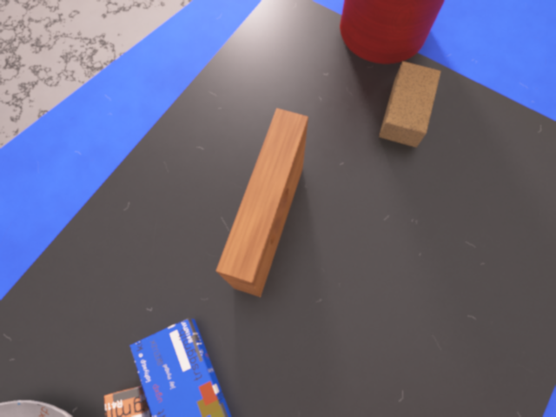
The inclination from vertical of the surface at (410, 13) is 0 degrees.
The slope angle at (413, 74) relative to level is 0 degrees.
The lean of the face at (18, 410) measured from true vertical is 51 degrees.
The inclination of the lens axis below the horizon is 71 degrees.
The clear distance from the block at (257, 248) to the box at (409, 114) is 3 inches.
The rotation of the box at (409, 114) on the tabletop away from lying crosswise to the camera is 72 degrees.
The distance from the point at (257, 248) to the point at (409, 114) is 8 inches.
